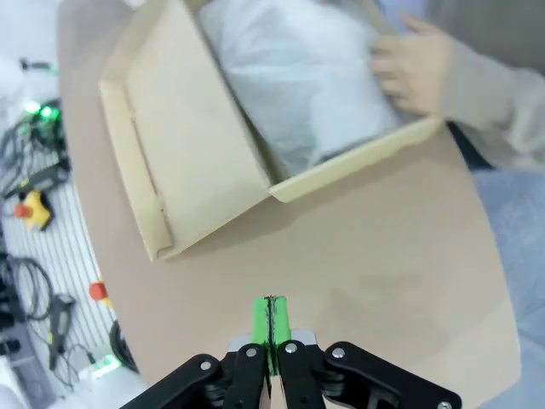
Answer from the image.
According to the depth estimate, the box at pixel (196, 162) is 373 millimeters from the camera.
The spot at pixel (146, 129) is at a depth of 454 millimeters.
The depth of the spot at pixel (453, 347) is 361 millimeters.
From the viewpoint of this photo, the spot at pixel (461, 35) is 365 millimeters away.
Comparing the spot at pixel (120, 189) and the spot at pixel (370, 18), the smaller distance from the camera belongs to the spot at pixel (370, 18).
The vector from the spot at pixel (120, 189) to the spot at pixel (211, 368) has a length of 454 millimeters.
